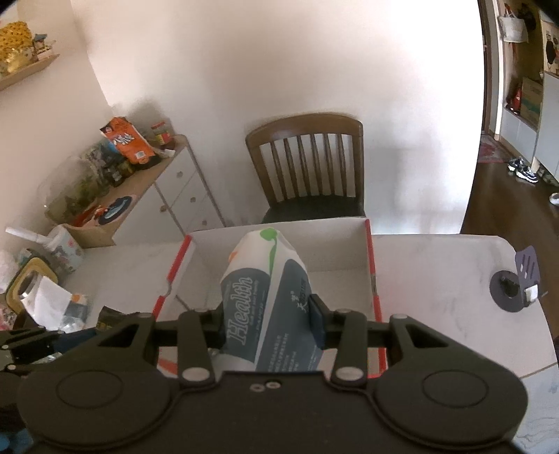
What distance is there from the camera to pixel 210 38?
2.393 feet

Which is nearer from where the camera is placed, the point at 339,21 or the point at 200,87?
the point at 339,21

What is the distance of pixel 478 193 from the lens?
4.909 feet

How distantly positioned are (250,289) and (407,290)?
1.080ft

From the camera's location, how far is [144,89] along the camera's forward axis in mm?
895

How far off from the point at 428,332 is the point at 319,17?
962 mm

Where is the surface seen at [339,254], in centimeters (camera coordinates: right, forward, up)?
(9.9, 38.7, -2.3)

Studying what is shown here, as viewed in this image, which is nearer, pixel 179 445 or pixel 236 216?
pixel 179 445

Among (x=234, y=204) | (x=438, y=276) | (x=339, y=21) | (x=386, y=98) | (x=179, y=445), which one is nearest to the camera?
(x=179, y=445)

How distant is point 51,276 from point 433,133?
4.634ft

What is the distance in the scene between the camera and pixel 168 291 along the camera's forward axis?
34.0 centimetres

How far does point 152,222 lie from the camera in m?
0.84

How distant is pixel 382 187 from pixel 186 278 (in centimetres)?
98.8

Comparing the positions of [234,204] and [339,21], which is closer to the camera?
[339,21]

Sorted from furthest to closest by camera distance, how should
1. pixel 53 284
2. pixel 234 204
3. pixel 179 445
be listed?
pixel 234 204 → pixel 53 284 → pixel 179 445

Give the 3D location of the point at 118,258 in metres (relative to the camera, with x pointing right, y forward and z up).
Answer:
(-0.411, 0.601, -0.053)

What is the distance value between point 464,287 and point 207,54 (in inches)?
41.42

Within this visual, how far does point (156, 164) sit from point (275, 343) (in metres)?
1.03

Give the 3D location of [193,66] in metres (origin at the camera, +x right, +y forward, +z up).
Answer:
(-0.312, 0.816, 0.671)

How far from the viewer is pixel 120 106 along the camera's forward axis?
0.96m

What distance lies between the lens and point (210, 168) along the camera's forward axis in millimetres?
1166

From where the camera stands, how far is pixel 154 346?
3.01 inches

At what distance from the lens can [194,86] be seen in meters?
0.88
